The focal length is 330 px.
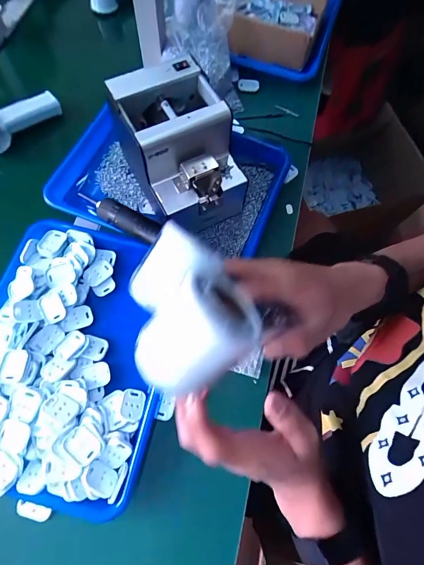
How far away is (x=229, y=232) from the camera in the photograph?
510 millimetres

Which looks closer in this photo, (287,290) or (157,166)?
(287,290)

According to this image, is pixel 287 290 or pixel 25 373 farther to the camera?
pixel 25 373

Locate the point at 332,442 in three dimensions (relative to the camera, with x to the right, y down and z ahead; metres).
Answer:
(0.138, 0.182, 0.373)

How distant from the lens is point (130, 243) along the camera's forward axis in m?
0.472

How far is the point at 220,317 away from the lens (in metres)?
0.179

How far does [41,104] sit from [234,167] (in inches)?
14.03

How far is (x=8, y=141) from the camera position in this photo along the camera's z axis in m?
0.541

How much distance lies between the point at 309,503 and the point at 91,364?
29.1 centimetres

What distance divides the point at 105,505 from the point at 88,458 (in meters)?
0.052

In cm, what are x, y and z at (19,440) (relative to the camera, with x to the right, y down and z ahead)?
(-21.8, 17.9, 37.0)

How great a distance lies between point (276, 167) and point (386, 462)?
1.479 ft

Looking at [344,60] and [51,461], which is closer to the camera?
[51,461]

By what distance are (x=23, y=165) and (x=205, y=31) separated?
429mm

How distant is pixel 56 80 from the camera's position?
811mm

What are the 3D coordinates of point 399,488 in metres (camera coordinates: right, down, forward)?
(0.128, 0.141, 0.223)

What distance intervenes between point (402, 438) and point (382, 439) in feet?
0.065

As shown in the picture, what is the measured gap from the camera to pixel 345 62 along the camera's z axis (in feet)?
3.645

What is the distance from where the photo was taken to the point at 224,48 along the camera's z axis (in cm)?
60.7

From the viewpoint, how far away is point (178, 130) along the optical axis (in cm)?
39.5

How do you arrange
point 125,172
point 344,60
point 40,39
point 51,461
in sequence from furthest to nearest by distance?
point 344,60
point 40,39
point 125,172
point 51,461

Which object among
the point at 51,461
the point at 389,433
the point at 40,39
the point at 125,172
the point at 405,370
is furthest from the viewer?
the point at 40,39

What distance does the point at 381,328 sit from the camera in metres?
0.376
